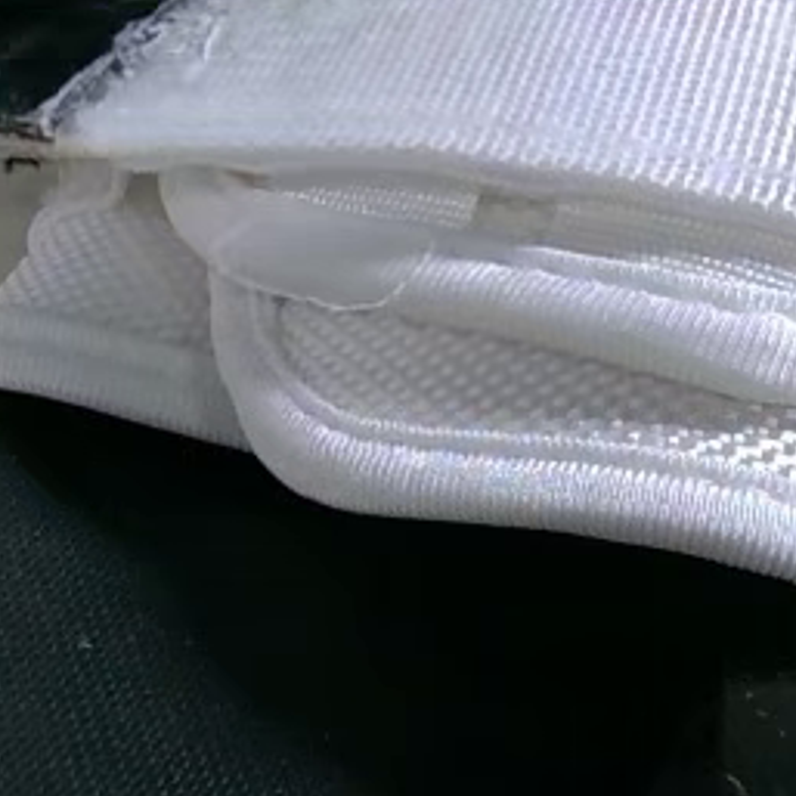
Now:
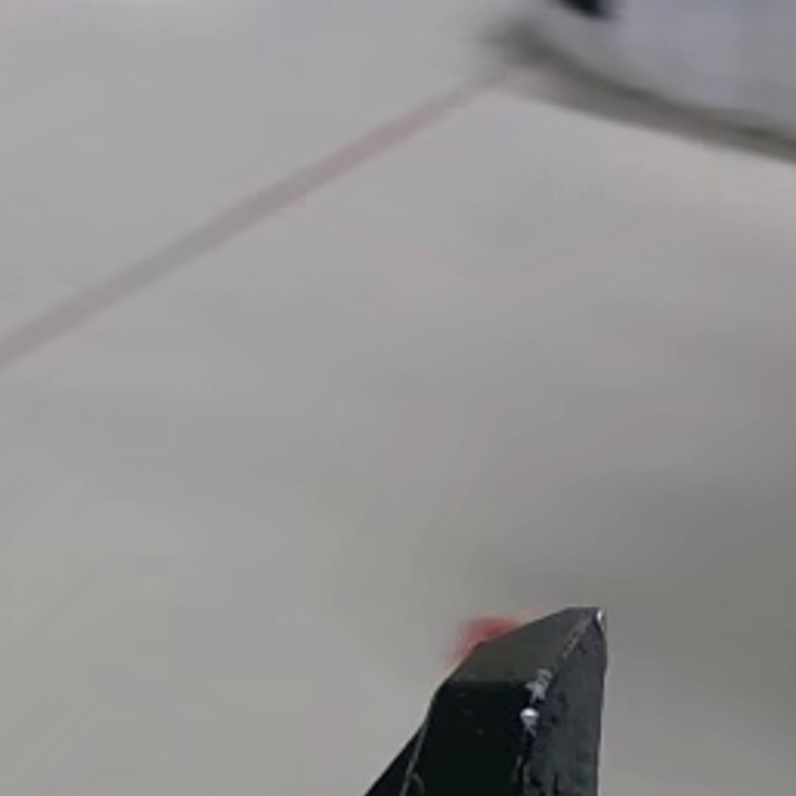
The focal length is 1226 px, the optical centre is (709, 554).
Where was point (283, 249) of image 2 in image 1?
out of view
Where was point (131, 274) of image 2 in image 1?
out of view
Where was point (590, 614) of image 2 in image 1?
moved
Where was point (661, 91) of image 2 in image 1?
out of view
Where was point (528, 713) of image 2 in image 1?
on the gripper
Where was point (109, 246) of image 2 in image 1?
out of view
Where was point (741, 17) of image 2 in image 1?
out of view
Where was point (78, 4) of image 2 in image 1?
out of view
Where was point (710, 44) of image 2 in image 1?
out of view
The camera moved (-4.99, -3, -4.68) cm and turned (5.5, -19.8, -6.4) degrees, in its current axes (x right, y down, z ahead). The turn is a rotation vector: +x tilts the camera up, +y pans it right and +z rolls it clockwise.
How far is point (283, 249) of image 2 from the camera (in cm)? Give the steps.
In image 1: out of view, so can't triangulate
Estimated depth ≈ 28.3 cm
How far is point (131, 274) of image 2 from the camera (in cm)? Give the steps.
In image 1: out of view, so can't triangulate
Estimated depth ≈ 27.2 cm
